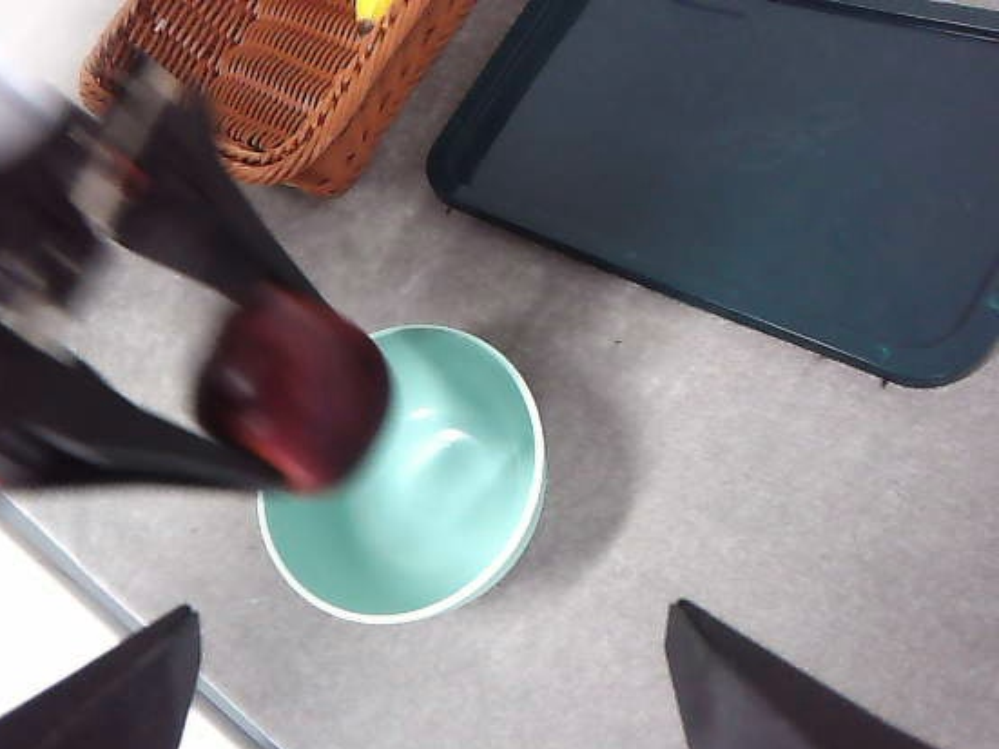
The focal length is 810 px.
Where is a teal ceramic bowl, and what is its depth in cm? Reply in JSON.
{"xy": [437, 512], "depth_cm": 36.2}
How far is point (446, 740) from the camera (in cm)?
32.7
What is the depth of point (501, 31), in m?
0.444
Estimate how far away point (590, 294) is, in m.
0.371
